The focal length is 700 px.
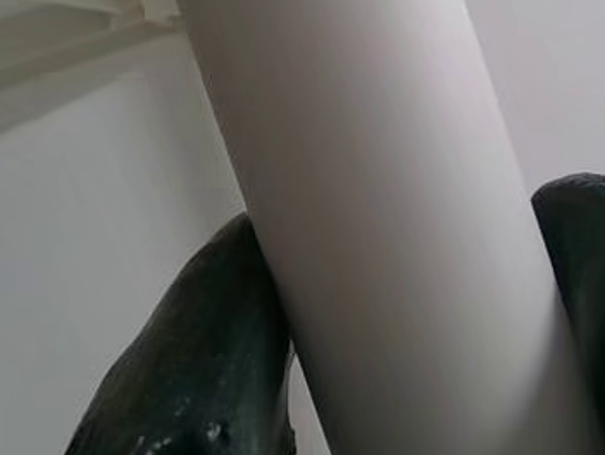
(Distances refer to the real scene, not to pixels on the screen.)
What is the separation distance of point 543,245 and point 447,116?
0.019 meters

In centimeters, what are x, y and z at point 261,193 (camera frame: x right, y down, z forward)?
(-0.4, -0.4, 7.5)

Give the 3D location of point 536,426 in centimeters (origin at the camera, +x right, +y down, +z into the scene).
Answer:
(2.3, 2.0, 7.0)

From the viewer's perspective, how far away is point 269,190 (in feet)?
0.242

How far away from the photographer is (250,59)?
0.229 ft

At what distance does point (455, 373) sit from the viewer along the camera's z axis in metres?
0.070

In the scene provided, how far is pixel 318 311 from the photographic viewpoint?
74mm

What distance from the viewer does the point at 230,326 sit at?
6.9cm

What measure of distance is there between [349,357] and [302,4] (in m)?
0.036

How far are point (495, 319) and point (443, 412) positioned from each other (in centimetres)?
1.1

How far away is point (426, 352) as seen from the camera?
0.071m

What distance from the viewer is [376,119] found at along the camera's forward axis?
6.8cm

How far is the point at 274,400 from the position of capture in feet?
0.241

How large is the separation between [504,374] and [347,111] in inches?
1.20

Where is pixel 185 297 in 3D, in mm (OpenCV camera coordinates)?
(-12, 7, 72)

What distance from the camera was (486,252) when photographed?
0.070 metres

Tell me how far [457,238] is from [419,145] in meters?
0.010

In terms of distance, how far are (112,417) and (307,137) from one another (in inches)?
1.22
